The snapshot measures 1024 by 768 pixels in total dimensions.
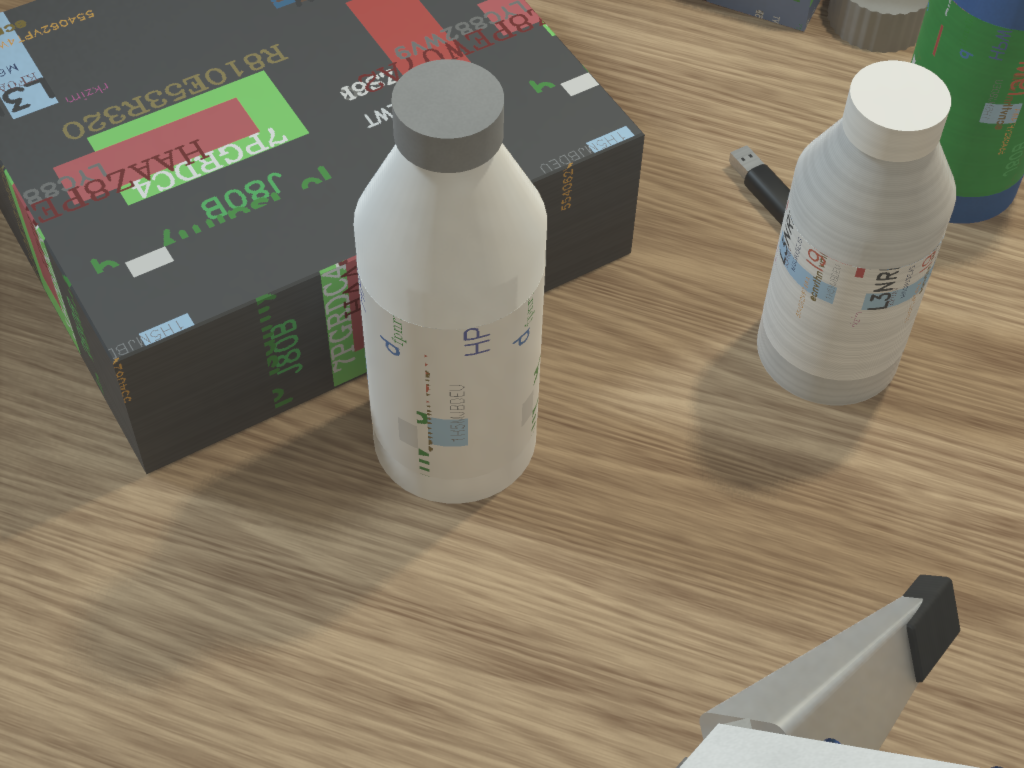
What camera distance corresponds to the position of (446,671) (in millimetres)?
506

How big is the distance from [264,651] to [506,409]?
10.8 cm

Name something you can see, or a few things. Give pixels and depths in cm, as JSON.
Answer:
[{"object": "bottle", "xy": [451, 290], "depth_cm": 45.2}]

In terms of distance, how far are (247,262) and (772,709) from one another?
0.826ft

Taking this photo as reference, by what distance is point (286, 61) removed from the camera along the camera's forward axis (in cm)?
57.4

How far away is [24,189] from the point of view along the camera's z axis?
1.759 ft

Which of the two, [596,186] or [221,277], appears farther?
[596,186]

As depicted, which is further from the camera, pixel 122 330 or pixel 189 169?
pixel 189 169

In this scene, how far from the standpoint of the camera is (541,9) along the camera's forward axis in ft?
2.257

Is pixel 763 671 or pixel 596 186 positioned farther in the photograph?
pixel 596 186

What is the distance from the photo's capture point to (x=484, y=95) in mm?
431

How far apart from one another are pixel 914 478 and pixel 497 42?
21.3 cm

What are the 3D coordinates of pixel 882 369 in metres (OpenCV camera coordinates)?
(0.128, -0.005, 0.558)

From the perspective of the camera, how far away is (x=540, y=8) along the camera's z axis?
688 mm

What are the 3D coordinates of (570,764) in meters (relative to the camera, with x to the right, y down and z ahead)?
(0.018, 0.115, 0.488)

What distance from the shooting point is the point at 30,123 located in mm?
554

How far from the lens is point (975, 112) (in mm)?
574

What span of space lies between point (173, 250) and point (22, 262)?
10.8 centimetres
